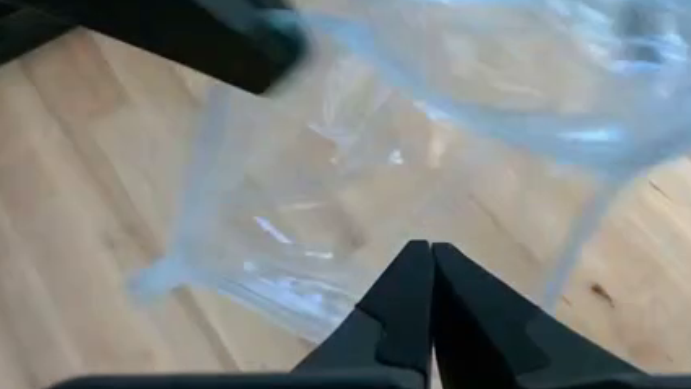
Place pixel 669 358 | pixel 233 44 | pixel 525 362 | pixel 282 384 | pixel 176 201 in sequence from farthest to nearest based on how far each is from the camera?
pixel 176 201 > pixel 669 358 > pixel 233 44 > pixel 525 362 > pixel 282 384

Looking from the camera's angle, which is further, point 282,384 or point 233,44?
point 233,44

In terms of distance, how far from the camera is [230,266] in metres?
0.41

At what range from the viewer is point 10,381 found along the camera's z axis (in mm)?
384

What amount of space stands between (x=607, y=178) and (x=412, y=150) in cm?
16.5

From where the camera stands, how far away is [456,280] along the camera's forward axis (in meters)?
0.09

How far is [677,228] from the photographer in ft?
1.33

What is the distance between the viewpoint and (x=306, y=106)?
18.29 inches

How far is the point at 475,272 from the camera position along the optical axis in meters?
0.09

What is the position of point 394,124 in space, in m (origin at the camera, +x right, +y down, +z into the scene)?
(0.043, -0.061, 0.454)

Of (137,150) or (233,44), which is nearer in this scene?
(233,44)

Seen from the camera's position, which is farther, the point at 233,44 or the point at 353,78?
the point at 353,78

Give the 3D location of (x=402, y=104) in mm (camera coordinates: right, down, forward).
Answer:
(51, -80, 461)

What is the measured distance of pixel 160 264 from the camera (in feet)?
1.35

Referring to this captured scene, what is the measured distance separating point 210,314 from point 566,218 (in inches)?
11.22

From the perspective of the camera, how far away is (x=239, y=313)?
1.298 ft

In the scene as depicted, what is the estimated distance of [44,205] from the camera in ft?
1.43

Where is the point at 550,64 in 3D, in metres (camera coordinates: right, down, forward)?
(0.191, -0.121, 0.473)

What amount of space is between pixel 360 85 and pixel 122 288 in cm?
25.4

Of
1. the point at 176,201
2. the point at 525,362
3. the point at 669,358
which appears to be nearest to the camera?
the point at 525,362

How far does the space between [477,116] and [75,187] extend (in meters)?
0.34

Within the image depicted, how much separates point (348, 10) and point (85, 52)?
0.25 m

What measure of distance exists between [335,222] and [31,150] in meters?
0.26
